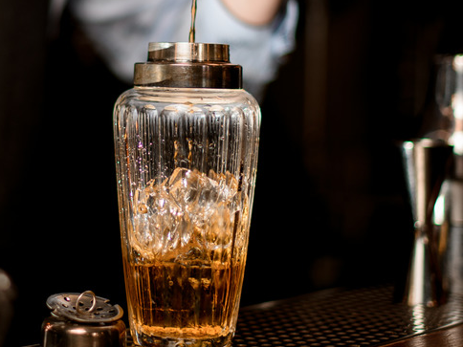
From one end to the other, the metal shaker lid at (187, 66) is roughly 0.07 m.
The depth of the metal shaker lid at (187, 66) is 0.80 m.
